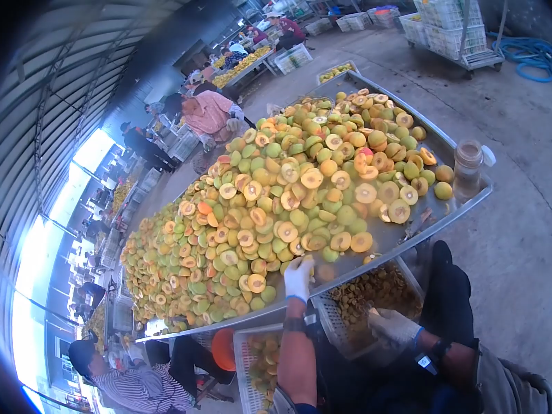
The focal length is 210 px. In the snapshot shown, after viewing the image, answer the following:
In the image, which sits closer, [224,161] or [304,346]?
[304,346]

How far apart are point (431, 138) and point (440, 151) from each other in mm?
68

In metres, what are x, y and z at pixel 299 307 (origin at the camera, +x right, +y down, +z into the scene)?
(0.053, 0.249, 0.485)

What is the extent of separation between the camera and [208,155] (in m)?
1.769

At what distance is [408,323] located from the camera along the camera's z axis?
1.180 ft

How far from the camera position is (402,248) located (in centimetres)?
47.5

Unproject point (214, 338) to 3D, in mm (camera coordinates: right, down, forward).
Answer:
(-363, 730, 993)

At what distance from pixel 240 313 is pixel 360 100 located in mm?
1062

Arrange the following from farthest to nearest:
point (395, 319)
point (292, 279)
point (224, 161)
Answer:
point (224, 161) > point (292, 279) > point (395, 319)

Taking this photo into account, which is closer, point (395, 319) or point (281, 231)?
point (395, 319)

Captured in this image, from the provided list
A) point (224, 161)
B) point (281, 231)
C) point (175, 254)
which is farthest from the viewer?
point (175, 254)

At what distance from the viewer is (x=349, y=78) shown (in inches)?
44.54

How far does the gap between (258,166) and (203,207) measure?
0.268 metres

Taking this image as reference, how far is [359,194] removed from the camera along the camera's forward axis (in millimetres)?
629

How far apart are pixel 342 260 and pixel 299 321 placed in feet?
0.883

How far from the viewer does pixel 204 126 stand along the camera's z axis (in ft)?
5.508

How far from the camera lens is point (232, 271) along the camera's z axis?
0.738m

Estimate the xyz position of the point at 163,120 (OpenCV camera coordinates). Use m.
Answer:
(-3.121, -2.331, 4.873)

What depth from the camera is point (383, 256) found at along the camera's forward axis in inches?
19.84

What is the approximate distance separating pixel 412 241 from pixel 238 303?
0.650 metres

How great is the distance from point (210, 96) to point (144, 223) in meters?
1.049

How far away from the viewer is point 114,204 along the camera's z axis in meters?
4.449
